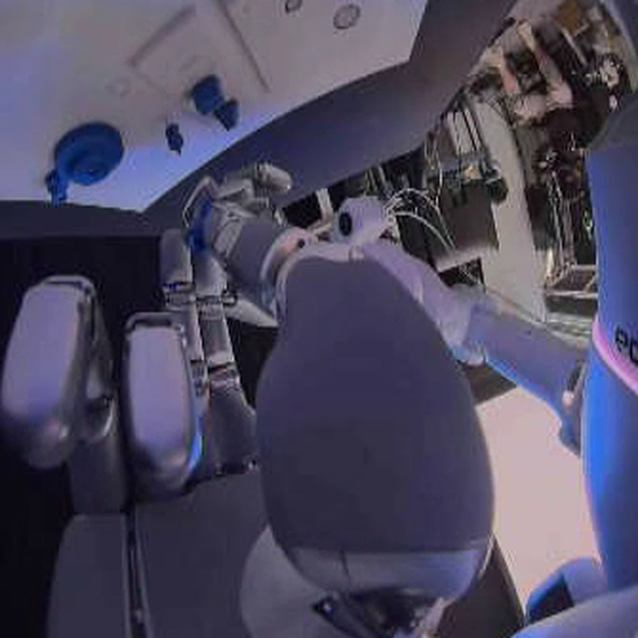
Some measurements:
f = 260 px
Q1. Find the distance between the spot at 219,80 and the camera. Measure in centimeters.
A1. About 16.4 cm from the camera.

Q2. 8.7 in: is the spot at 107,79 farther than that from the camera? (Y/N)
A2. N

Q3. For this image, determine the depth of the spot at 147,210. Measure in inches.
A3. 12.4 in from the camera.

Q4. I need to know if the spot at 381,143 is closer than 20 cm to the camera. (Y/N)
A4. N

